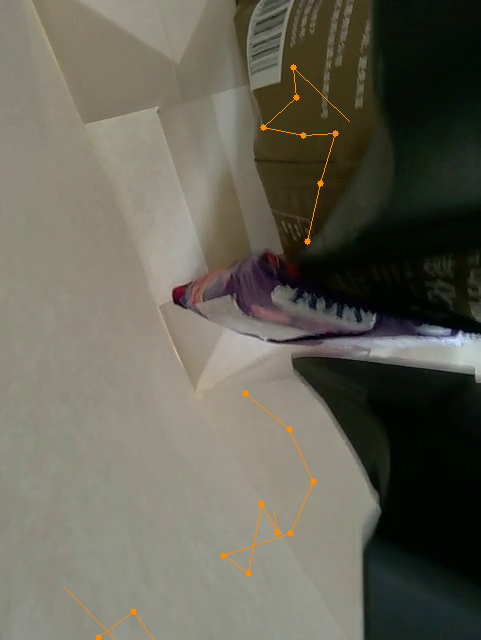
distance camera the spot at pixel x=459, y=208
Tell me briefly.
6.4 centimetres.
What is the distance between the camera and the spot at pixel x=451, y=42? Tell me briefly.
I'd estimate 3.0 centimetres.
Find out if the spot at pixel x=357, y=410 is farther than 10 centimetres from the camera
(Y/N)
N
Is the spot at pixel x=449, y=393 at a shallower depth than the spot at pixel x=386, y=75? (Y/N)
N
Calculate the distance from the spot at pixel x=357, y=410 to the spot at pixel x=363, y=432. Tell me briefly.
Close to 0.5 centimetres.
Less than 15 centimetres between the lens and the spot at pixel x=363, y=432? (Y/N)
Y
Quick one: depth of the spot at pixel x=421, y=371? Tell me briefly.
I'd say 10.9 centimetres.
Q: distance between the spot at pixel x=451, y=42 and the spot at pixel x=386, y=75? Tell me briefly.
Around 0.5 centimetres.
